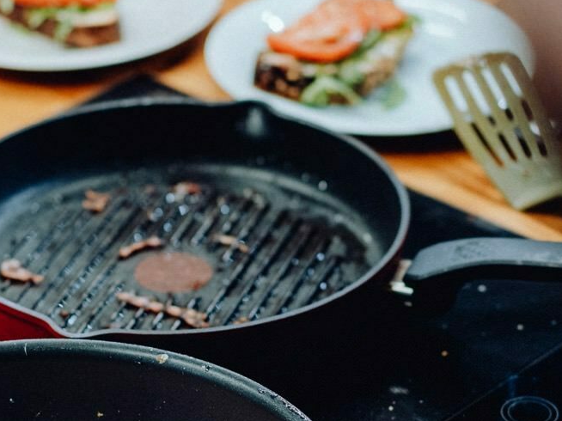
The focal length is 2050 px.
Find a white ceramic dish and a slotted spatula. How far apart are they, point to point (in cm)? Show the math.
White ceramic dish: at (415, 76), depth ≈ 132.8 cm
Slotted spatula: at (510, 131), depth ≈ 122.1 cm
Gap across the image ≈ 7.4 cm
Depth gap = 132.8 - 122.1 = 10.7 cm
Total distance = √(gap across the image² + depth gap²) = √(7.4² + 10.7²) = 13.0 cm
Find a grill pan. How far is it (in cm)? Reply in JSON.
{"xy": [187, 217], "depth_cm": 117.3}
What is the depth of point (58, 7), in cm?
132.0
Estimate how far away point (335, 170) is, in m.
1.189
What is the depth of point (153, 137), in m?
1.216
